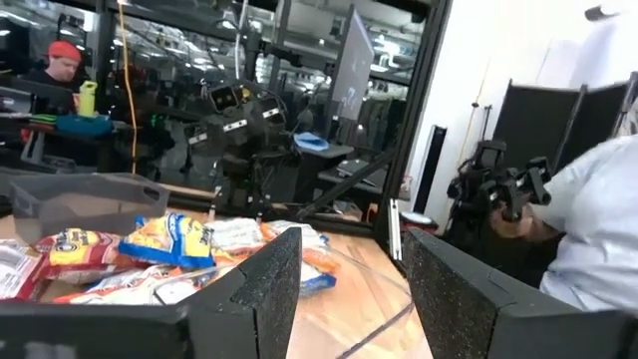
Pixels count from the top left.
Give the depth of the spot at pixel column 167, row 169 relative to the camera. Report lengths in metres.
Close to 3.24 metres.
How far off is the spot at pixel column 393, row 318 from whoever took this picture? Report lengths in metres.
Close to 0.50 metres.
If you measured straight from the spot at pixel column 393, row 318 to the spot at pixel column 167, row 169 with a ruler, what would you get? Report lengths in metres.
Roughly 3.22 metres.
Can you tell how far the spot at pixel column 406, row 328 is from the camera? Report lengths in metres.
Close to 0.48 metres.
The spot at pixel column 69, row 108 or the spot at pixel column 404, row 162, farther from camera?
The spot at pixel column 69, row 108.
